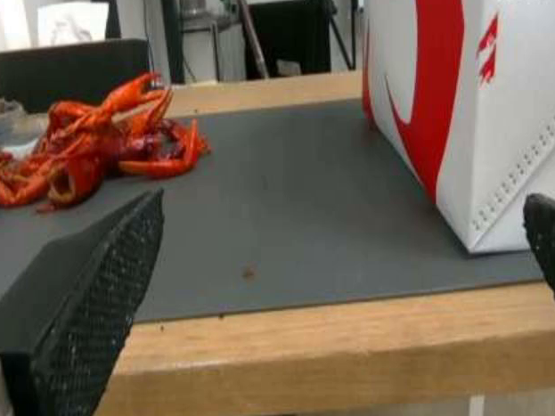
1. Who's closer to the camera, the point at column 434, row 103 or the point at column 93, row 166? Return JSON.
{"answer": "point at column 434, row 103"}
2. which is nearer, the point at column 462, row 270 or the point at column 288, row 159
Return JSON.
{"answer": "point at column 462, row 270"}
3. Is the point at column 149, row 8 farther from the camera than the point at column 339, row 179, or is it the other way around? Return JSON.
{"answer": "point at column 149, row 8"}
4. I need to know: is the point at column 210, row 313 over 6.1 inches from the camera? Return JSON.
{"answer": true}
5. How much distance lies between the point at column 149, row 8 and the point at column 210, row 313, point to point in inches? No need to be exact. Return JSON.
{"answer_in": 48}
